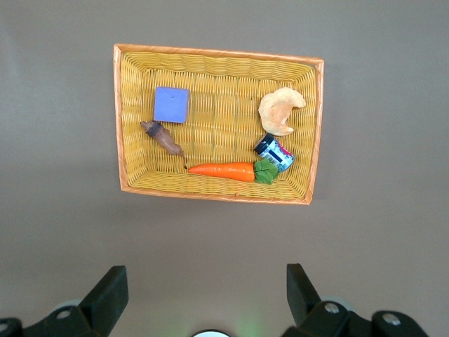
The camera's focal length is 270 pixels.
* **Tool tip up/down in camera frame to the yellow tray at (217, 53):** up
